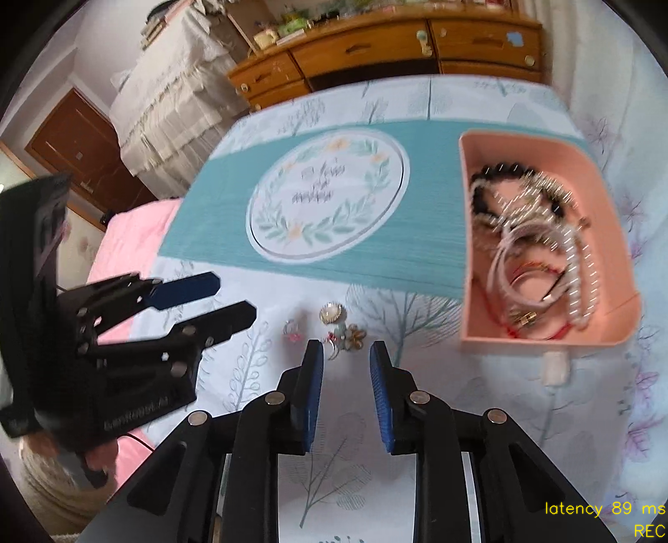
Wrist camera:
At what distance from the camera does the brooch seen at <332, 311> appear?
roughly 20.5 centimeters
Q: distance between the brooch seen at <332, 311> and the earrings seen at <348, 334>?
roughly 2.3 centimeters
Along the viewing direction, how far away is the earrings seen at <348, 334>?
roughly 19.5 centimeters
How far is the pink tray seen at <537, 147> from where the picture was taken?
roughly 15.4 centimeters
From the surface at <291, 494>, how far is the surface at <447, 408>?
roughly 17.9 centimeters
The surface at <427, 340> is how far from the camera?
roughly 17.3 centimeters
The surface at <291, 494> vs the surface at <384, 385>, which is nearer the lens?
the surface at <384, 385>
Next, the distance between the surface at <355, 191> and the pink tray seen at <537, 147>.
roughly 19.1 centimeters
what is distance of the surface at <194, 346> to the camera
roughly 10.6 centimeters
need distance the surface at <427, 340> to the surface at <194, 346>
roughly 14.8 centimeters
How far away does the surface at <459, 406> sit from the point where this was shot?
roughly 14.7 centimeters
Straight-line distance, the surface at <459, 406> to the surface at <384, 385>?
roughly 9.9 centimeters
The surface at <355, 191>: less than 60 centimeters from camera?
yes
